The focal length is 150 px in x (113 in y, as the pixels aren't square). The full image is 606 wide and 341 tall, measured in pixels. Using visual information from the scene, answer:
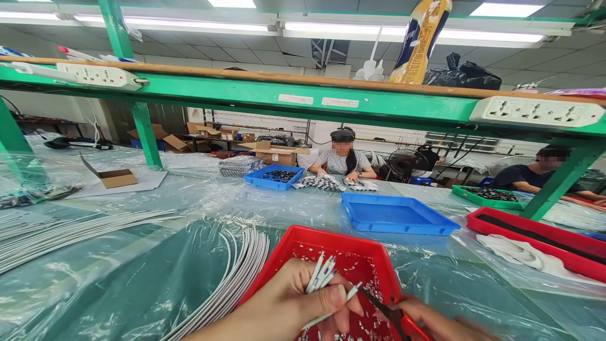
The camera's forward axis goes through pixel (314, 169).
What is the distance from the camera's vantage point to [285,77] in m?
0.290

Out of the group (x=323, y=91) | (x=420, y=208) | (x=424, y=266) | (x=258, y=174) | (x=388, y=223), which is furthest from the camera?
(x=258, y=174)

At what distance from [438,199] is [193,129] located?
13.110ft

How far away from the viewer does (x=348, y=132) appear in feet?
3.198

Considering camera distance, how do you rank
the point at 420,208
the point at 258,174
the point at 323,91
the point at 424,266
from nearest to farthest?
the point at 323,91
the point at 424,266
the point at 420,208
the point at 258,174

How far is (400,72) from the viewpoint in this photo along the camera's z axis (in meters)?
0.295

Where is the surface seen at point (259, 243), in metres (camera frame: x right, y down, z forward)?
(-0.145, 0.260, 0.392)

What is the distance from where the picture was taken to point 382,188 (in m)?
0.934

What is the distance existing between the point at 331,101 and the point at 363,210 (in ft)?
1.911

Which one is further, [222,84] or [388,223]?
[388,223]

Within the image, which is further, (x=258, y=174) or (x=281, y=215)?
(x=258, y=174)

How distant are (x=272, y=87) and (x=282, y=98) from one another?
3.5cm

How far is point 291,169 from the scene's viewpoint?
1.080 meters

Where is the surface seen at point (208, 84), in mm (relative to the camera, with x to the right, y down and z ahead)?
(-236, -248, 327)

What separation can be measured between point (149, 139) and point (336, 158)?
114.1cm

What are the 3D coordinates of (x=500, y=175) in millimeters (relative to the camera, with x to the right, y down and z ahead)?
(1793, 82, 1416)

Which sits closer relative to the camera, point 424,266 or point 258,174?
point 424,266

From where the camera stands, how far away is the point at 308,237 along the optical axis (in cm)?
40.5

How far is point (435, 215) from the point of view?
0.597 metres

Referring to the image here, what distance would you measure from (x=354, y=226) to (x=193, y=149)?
3767 millimetres

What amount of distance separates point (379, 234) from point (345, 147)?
77.5cm

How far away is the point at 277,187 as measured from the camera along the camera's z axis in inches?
29.49

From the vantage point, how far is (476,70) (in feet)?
1.053
